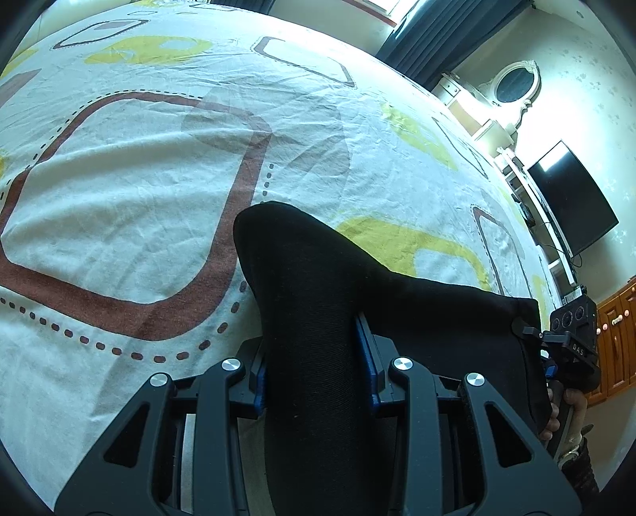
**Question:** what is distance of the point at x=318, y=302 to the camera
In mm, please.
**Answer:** The camera is 89 millimetres from the point at x=318, y=302.

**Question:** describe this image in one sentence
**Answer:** A wrist-camera view shows gripper jaws at a piece of black fabric on a patterned bed sheet, with a hand holding a black device at right and a TV, mirror and wooden cabinet in the background.

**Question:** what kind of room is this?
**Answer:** a bedroom

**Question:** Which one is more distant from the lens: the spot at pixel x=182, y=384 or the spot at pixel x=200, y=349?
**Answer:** The spot at pixel x=200, y=349 is more distant.

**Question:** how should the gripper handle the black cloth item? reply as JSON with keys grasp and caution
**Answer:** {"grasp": "pinch a fold of the fabric between the jaws and lift slowly", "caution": "avoid catching the sheet underneath"}

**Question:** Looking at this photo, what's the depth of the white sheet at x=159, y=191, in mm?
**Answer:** Depth: 129 millimetres.

